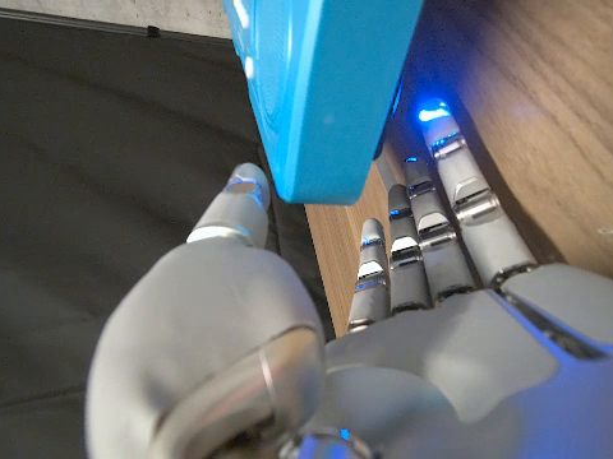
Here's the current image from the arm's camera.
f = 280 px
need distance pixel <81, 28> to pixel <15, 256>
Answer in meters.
0.534

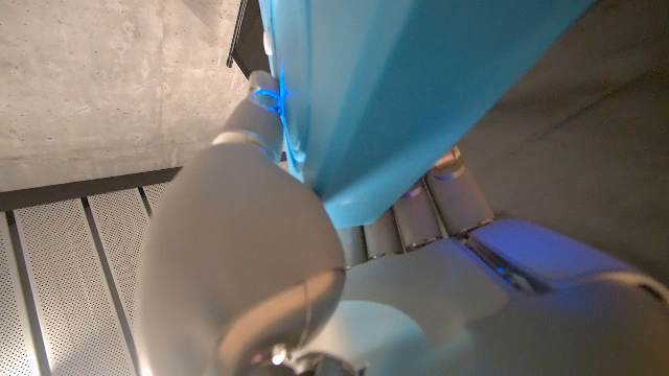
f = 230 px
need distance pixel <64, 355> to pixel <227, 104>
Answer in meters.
0.979

